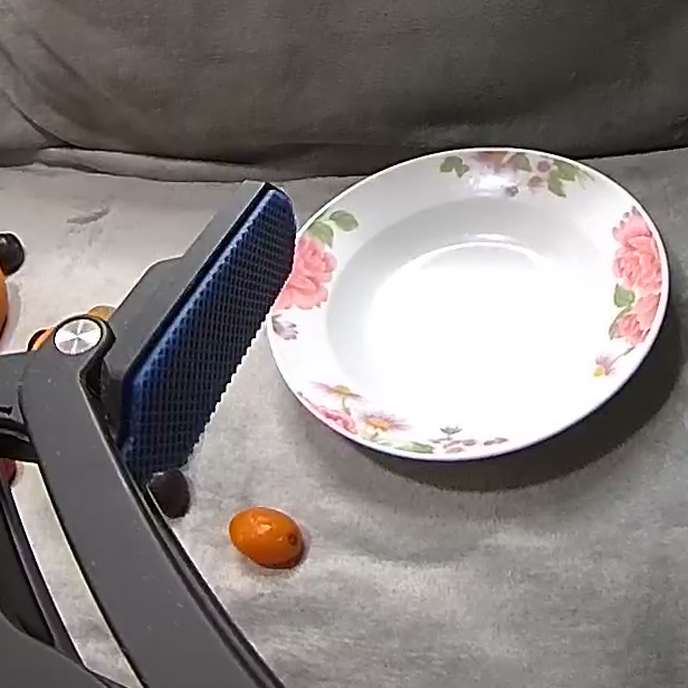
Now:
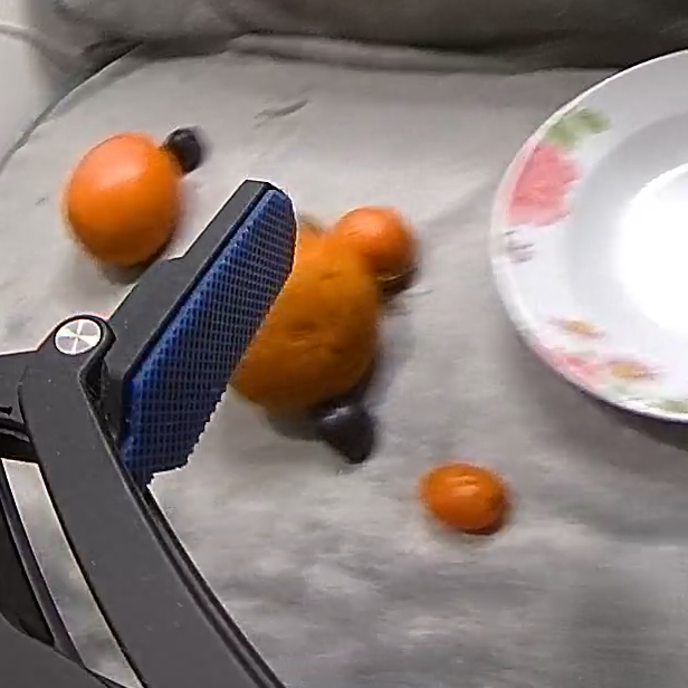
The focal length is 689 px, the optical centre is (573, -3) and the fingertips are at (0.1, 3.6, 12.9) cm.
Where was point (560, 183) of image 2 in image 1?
[321, 273]
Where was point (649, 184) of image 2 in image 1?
[395, 272]
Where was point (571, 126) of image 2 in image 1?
[326, 225]
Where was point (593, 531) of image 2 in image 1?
[375, 560]
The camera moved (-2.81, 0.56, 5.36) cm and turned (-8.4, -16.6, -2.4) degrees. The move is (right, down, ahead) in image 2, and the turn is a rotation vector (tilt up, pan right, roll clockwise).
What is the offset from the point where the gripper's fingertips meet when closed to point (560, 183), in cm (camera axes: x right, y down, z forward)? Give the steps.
Same point in image 1: (321, 273)
Lens distortion: too large to triangulate
Depth ≈ 27.8 cm
Right of the camera ≈ -0.6 cm
Down from the camera ≈ 7.7 cm
From the fingertips = (right, down, depth) - fingertips = (-0.6, 7.7, 27.8) - (0.1, 3.6, 12.9) = (-0.7, 4.1, 14.9) cm
If I closed now, would that point be between the fingertips? no
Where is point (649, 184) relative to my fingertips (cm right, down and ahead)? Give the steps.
Same point in image 1: (395, 272)
Lens distortion: too large to triangulate
Depth ≈ 28.8 cm
Right of the camera ≈ 3.3 cm
Down from the camera ≈ 8.1 cm
From the fingertips = (right, down, depth) - fingertips = (3.3, 8.1, 28.8) - (0.1, 3.6, 12.9) = (3.2, 4.5, 15.9) cm
If I closed now, would that point be between the fingertips? no
